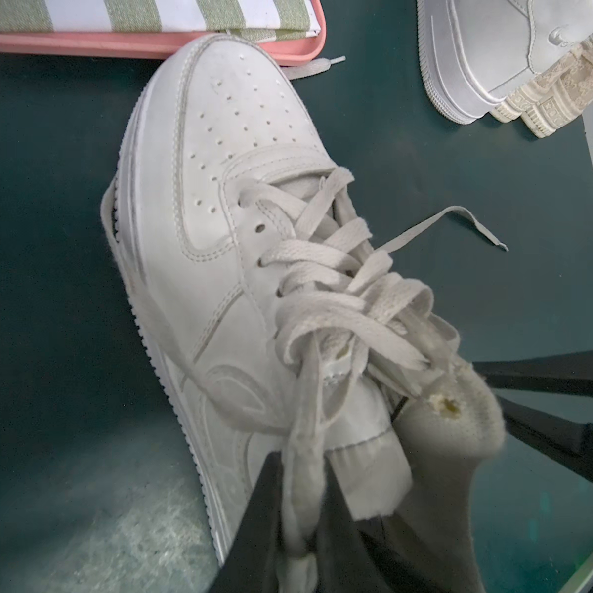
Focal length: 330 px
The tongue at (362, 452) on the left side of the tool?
No.

